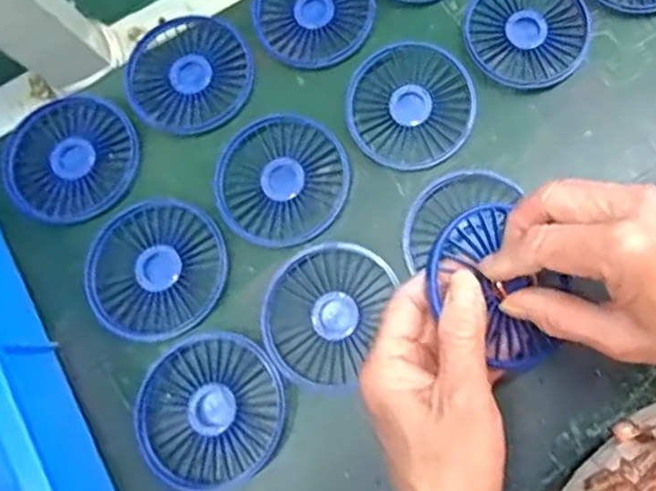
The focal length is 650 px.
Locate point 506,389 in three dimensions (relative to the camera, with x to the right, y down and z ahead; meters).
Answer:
(0.112, 0.086, 0.406)

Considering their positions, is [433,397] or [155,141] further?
[155,141]

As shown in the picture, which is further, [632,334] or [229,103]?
[229,103]

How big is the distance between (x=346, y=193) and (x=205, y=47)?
150 millimetres

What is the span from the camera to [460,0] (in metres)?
0.444

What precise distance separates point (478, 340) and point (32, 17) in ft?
1.089

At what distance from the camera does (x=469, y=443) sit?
30.8 centimetres

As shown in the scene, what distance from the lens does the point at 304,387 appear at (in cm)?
42.5

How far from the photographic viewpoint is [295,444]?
1.391 feet

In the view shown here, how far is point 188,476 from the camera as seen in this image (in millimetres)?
434

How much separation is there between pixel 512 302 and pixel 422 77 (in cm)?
17.8

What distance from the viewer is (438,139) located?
430 mm

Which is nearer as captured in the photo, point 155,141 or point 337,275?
point 337,275

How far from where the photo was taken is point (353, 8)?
1.476 feet

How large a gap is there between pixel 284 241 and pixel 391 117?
10.9 centimetres

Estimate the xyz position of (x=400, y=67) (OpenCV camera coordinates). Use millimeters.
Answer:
(51, -125, 432)

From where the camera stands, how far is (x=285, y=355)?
427 mm

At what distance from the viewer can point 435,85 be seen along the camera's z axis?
16.82 inches

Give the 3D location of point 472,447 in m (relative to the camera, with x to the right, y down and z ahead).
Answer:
(0.068, 0.089, 0.308)

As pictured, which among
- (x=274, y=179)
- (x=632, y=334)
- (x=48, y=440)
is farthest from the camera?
(x=274, y=179)

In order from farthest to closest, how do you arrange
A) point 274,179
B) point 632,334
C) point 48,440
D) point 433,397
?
point 274,179 → point 48,440 → point 433,397 → point 632,334

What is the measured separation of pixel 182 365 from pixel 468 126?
0.774ft

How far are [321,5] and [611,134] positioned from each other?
227mm
